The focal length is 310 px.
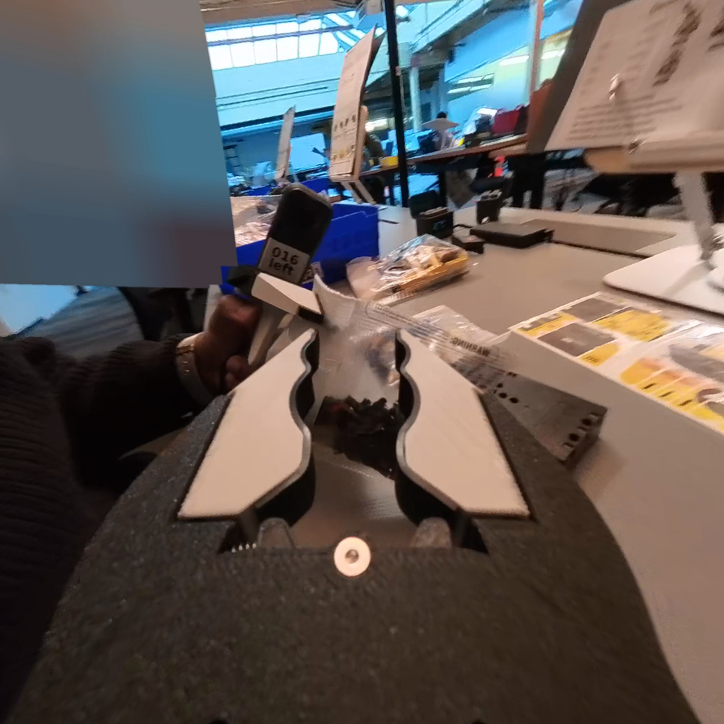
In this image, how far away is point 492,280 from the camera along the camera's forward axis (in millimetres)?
442

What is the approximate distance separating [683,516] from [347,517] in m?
0.177

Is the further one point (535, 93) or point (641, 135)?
point (535, 93)

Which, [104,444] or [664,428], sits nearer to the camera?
[664,428]

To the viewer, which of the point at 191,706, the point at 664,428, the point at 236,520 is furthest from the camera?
the point at 664,428

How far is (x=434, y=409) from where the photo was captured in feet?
0.292

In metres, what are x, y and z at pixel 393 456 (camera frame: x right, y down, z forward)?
(0.016, 0.049, 0.159)

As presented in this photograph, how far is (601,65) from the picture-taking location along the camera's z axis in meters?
0.330

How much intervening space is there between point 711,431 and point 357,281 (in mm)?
411

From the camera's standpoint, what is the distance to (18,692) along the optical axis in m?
0.137

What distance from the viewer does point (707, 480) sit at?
6.64 inches

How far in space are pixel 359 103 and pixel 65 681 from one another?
144.7 cm

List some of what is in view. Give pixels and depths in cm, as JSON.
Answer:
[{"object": "bag", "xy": [352, 377], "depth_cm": 15.4}, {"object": "white monitor stand", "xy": [669, 274], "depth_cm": 35.4}]

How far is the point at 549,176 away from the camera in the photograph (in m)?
3.107

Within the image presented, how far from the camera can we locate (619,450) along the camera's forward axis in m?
0.193

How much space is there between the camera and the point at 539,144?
389mm

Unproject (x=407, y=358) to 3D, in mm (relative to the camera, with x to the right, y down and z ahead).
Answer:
(17, -1, 114)

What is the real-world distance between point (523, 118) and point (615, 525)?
390.5 cm
